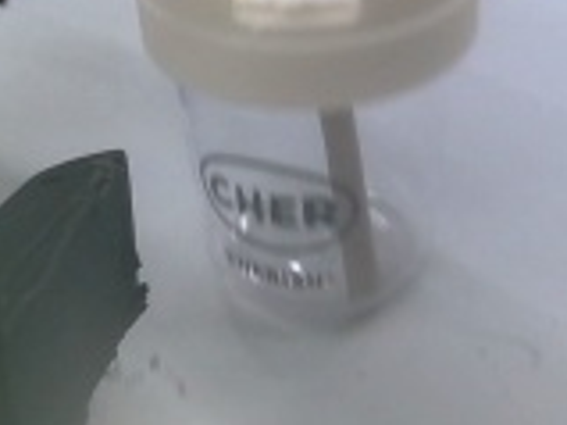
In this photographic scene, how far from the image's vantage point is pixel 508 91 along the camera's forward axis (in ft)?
1.031

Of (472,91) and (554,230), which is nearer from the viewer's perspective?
(554,230)

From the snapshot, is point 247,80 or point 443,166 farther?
point 443,166

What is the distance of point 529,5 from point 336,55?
9.72 inches

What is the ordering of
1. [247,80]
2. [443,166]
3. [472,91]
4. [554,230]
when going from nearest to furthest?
[247,80] < [554,230] < [443,166] < [472,91]

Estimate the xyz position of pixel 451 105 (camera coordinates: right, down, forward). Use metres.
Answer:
(0.069, -0.044, 0.309)

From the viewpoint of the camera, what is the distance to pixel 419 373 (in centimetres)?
21.8

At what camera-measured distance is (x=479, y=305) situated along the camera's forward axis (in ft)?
0.765

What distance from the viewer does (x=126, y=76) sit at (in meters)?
0.340

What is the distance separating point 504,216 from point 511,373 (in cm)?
6.4

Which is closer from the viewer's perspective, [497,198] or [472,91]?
[497,198]

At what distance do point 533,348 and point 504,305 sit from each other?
0.017m

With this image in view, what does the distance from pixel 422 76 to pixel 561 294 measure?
0.104 m

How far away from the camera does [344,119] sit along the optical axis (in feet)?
0.573

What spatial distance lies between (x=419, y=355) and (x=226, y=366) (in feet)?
0.178

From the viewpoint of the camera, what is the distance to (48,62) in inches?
13.84

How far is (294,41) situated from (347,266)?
0.080m

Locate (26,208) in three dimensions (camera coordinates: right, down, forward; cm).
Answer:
(-2.6, -0.1, 8.3)

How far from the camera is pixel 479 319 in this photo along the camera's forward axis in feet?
0.751

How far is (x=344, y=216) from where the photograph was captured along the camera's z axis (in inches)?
7.76

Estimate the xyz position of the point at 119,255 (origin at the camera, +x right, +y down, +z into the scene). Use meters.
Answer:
(-0.018, 0.005, 0.090)

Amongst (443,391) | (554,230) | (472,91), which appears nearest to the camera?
(443,391)

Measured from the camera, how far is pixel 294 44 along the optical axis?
6.03 inches
